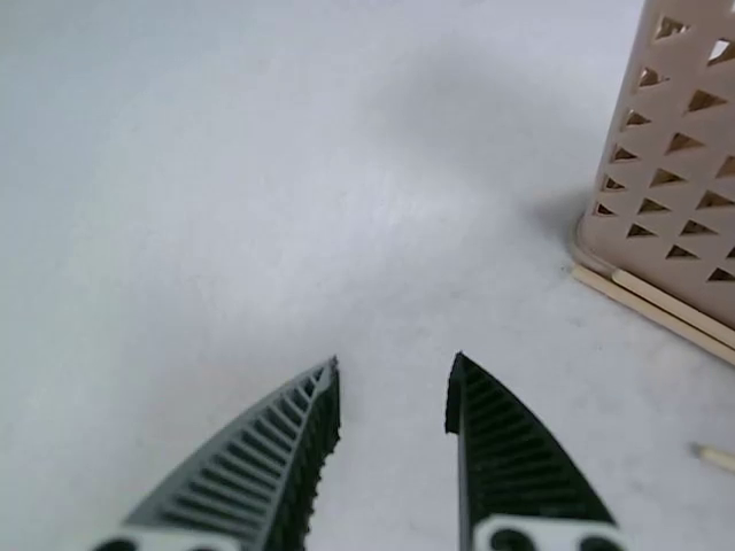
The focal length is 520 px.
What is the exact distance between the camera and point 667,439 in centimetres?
18.3

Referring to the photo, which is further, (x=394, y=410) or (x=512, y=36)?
(x=512, y=36)

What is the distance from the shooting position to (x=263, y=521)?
0.081 metres

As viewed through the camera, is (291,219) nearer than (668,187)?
No

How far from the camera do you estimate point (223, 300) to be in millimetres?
250

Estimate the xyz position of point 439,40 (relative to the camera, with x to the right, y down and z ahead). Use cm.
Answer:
(4.1, -13.9, 30.7)

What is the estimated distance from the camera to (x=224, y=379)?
23.1 centimetres

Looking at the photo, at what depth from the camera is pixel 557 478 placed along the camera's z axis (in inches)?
3.48

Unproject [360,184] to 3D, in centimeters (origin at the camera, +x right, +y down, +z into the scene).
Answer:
(-0.5, -4.8, 26.8)

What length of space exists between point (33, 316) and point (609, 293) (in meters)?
0.277

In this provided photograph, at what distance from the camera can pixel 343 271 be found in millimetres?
245

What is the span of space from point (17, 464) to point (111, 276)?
0.096 m

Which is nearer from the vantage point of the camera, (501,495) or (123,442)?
(501,495)

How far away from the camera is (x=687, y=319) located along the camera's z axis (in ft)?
0.645

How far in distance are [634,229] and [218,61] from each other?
0.895ft

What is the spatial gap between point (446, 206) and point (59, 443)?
0.208 m

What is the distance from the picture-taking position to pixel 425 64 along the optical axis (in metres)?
0.300

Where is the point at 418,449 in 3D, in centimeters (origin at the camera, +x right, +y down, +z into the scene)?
(1.9, 6.7, 20.0)

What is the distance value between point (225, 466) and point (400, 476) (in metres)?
0.120

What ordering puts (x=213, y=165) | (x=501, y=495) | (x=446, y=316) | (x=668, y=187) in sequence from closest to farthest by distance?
(x=501, y=495) → (x=668, y=187) → (x=446, y=316) → (x=213, y=165)

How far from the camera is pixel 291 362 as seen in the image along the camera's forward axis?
0.229m

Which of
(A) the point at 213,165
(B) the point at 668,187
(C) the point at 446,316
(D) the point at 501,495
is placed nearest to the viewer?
(D) the point at 501,495

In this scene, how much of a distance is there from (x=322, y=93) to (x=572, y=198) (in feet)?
0.511
